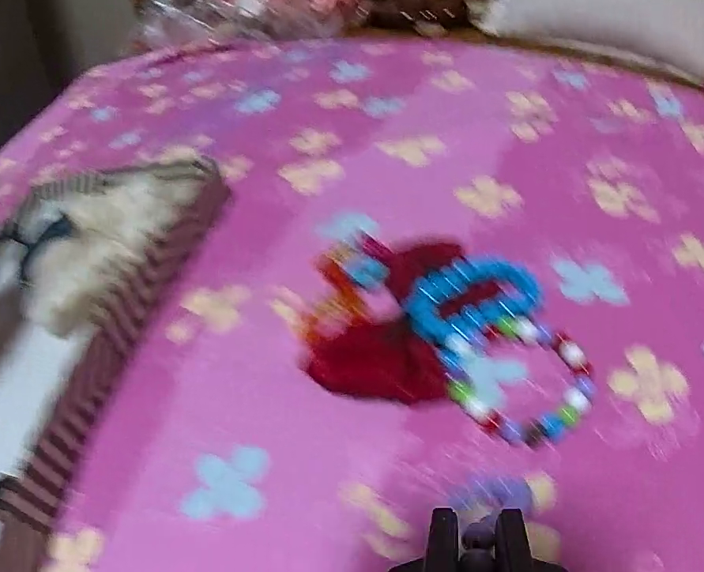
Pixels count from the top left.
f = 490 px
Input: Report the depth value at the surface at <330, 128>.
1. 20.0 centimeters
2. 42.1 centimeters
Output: 2
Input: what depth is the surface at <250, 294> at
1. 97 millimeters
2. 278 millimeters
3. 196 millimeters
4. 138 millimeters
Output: 2
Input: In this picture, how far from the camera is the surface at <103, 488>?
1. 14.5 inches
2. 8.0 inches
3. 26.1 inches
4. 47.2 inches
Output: 2
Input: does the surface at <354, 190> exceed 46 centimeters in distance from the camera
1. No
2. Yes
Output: 1
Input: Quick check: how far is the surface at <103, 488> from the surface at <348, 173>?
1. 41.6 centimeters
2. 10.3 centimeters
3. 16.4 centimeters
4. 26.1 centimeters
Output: 4
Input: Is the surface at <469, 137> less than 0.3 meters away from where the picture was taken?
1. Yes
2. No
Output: 2
